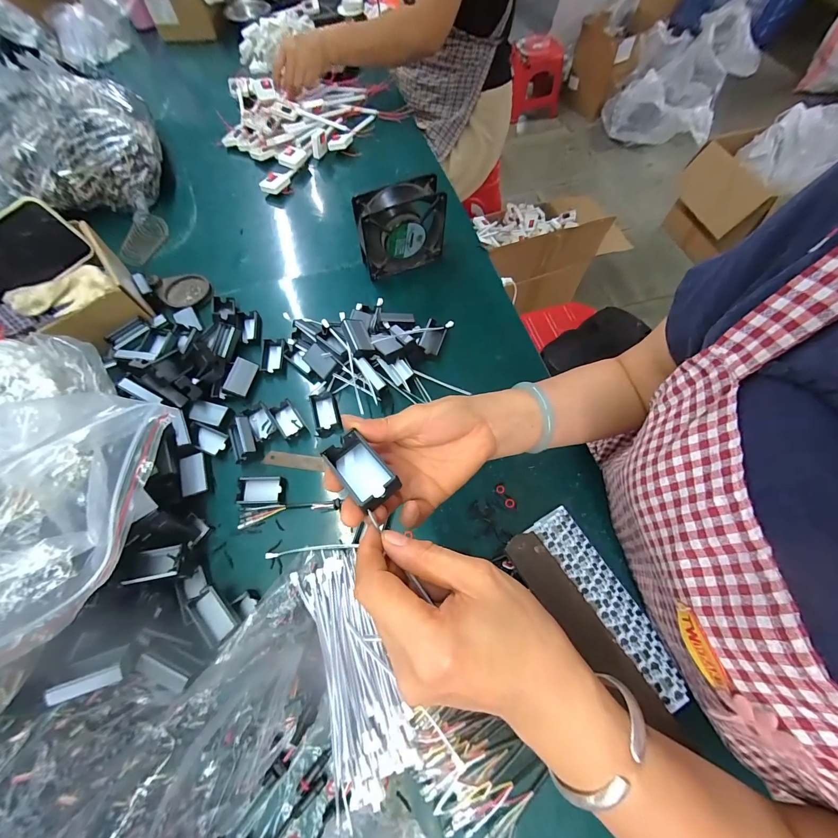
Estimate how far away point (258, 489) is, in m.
0.41
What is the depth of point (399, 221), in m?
0.49
